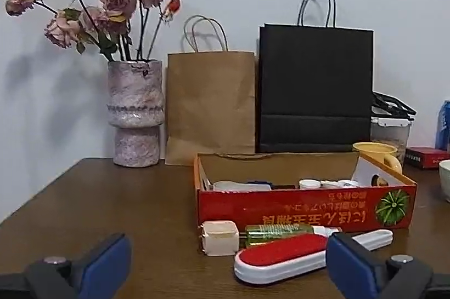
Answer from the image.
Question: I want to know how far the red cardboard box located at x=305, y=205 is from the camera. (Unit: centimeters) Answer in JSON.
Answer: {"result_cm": 55.7}

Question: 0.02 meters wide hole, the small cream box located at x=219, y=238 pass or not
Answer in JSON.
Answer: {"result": false}

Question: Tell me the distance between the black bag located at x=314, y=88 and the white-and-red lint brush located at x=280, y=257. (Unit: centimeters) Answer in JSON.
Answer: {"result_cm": 52.3}

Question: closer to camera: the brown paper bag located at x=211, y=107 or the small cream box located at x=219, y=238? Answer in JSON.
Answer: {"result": "small cream box"}

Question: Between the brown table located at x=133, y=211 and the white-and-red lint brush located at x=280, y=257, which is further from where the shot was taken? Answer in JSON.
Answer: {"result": "brown table"}

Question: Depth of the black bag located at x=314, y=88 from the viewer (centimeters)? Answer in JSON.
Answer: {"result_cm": 88.7}

